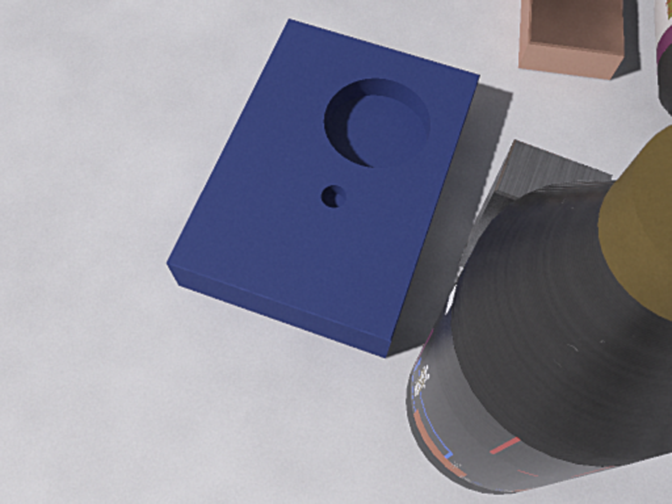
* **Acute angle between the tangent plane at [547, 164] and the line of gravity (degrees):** 90
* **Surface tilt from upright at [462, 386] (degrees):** 0
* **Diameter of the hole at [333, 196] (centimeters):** 1
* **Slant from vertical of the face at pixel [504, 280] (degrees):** 30
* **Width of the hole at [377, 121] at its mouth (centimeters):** 4
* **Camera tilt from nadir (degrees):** 24
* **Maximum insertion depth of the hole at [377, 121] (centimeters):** 1
